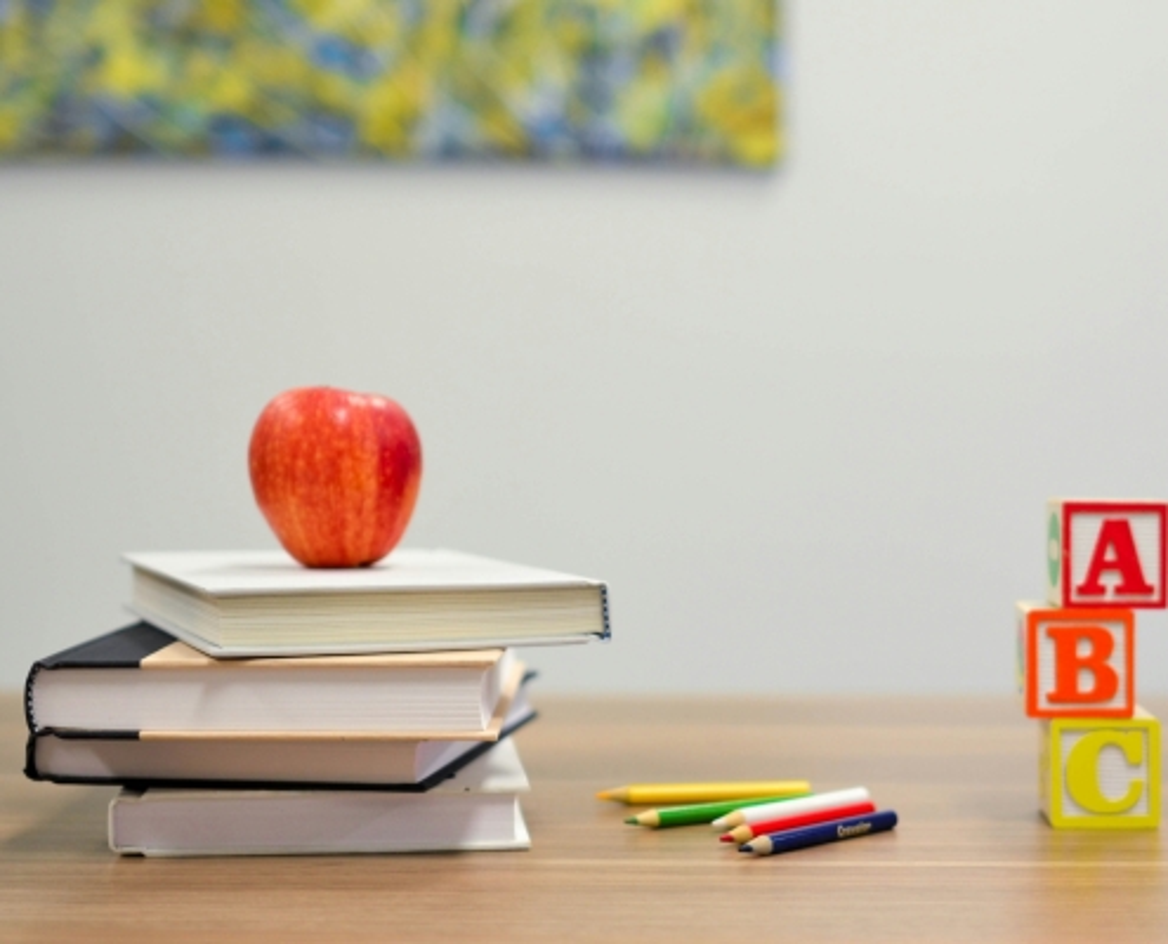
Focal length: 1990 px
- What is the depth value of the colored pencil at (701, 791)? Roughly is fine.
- 86 cm
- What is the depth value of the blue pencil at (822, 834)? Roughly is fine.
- 80 cm
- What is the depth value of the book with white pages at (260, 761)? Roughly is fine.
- 80 cm
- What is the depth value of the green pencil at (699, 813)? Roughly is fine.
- 83 cm
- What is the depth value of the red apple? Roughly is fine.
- 93 cm
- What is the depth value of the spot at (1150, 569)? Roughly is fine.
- 85 cm
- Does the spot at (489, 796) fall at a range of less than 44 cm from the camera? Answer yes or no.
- no
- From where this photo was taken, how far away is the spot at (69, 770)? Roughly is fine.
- 80 cm
